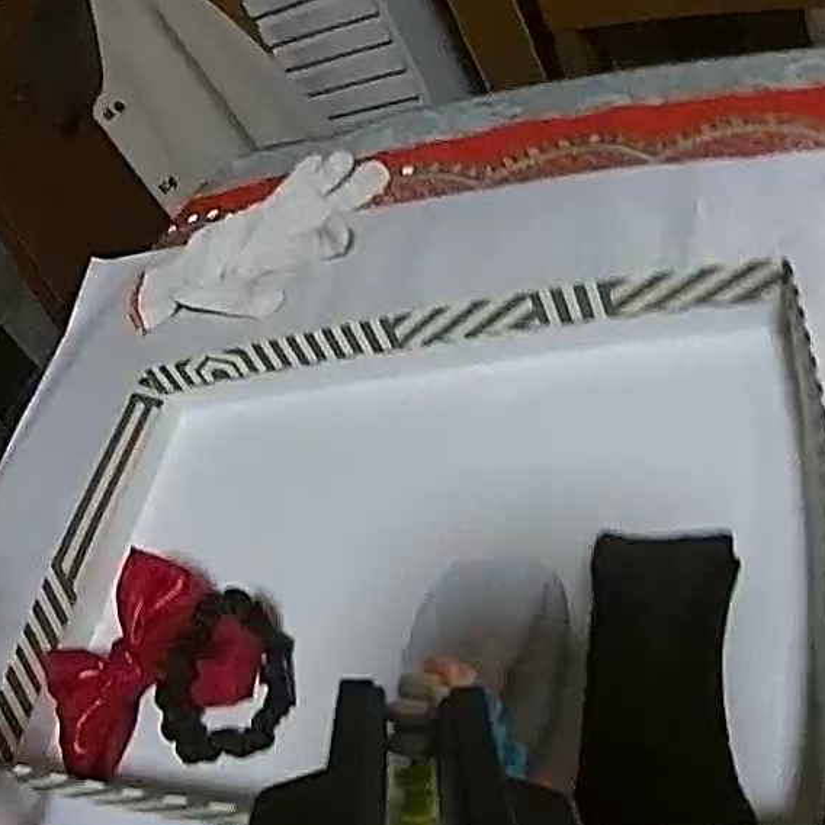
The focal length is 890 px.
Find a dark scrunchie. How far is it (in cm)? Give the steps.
Location: (182, 722)
Endpoints: (219, 592), (229, 754)
Apparent span = √((229 - 219)² + (754 - 592)²) = 162 px
True span ≈ 6.4 cm
Distance = focal length × true span / apparent span = 890 × 6.4 / 162 = 35.2 cm
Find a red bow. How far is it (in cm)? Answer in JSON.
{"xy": [92, 690], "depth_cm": 36.1}
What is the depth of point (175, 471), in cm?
45.5
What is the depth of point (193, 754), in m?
0.331
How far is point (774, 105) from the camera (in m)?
0.452
